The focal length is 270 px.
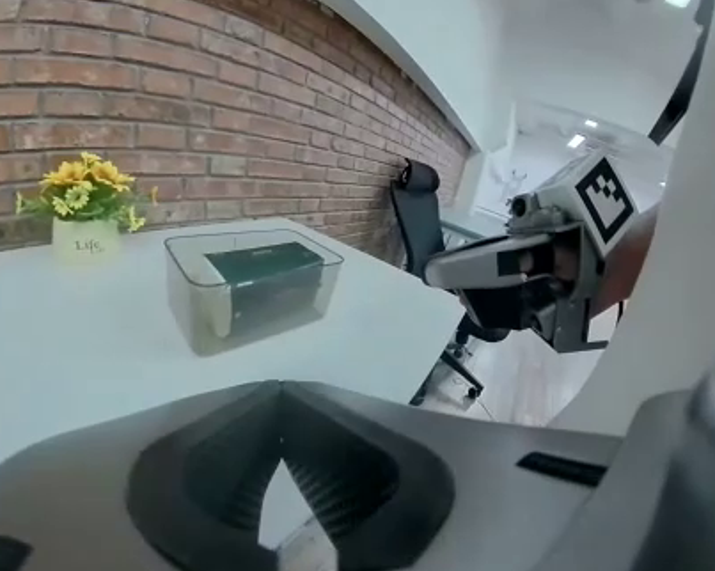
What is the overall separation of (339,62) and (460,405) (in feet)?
5.561

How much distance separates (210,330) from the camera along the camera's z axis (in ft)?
0.811

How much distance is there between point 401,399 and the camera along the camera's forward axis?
12.42 inches

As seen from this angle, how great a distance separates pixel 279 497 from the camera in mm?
177

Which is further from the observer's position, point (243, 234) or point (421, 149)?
point (421, 149)

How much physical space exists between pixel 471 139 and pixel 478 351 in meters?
1.724

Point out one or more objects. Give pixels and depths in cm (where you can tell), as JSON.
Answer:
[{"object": "container", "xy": [196, 302], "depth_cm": 22.3}, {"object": "packet", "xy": [267, 265]}]

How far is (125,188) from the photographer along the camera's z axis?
0.995 ft

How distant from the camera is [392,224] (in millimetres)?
1663

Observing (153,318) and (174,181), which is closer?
(153,318)

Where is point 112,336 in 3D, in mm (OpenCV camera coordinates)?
(-273, 69, 226)

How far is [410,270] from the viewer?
4.477ft

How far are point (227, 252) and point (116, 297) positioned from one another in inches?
6.95

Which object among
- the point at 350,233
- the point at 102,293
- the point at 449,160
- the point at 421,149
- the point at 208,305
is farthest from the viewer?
the point at 449,160

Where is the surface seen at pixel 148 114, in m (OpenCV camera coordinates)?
(-0.403, -0.346, 0.361)

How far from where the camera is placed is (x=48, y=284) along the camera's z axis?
0.227m

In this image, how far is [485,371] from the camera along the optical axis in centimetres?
182.0

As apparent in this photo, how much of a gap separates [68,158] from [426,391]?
1715 mm
